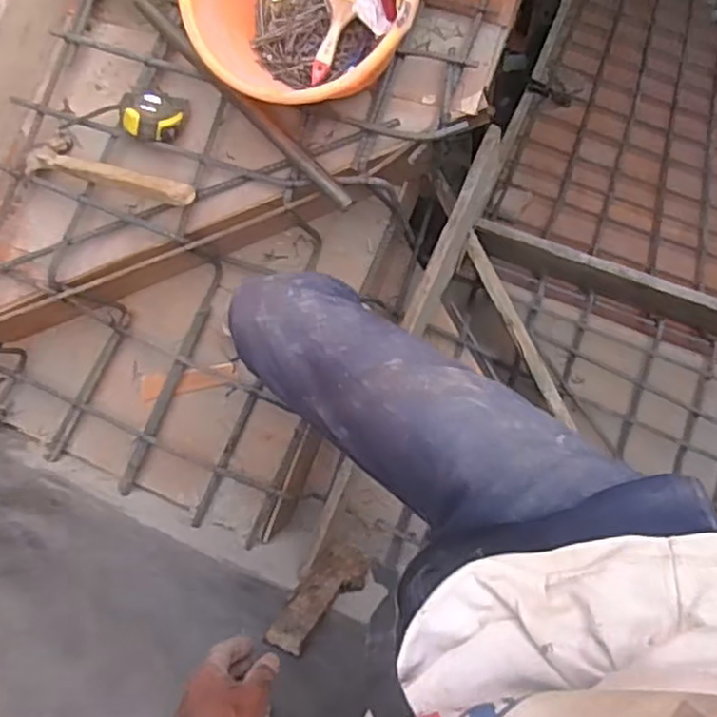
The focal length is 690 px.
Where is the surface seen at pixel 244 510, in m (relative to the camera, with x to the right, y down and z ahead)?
(-0.195, 0.258, 1.231)

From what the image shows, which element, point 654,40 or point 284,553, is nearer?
point 284,553

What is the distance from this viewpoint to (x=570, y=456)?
0.492 metres

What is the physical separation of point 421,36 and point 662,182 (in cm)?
117.0

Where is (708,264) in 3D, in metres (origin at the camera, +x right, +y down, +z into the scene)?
(0.898, -0.240, 1.741)

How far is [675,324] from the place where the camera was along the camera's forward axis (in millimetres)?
1448

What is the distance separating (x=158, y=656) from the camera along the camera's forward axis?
2.595 ft

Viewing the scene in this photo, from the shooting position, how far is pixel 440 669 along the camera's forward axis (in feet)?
1.337

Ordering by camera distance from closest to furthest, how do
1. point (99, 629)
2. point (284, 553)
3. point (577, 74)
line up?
1. point (99, 629)
2. point (284, 553)
3. point (577, 74)

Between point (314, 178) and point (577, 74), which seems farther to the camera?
point (577, 74)

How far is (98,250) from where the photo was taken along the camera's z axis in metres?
1.073

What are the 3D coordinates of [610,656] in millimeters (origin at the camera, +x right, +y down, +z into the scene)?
(133, 157, 381)

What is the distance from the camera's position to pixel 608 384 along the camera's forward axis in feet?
4.828

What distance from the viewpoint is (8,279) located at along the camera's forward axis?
1087 mm

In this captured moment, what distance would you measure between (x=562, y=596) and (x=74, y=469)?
1.032m

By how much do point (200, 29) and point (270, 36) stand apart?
154 millimetres

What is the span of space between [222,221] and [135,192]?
13.1cm

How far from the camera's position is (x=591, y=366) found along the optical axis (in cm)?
147.8

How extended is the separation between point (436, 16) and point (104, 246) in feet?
2.037

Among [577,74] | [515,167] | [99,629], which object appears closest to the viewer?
[99,629]

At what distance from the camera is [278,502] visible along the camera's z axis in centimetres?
121.1

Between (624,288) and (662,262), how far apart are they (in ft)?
1.074

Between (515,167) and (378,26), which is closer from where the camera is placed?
(378,26)
